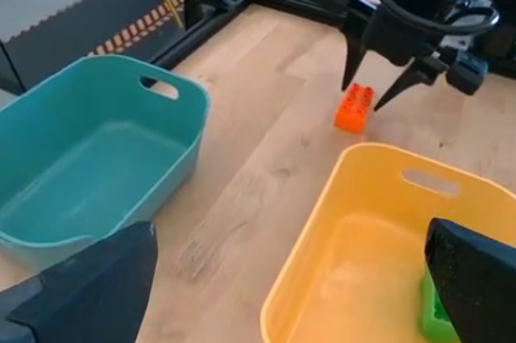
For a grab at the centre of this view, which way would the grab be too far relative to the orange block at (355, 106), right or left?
Left
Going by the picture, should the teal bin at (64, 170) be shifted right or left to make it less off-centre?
Right
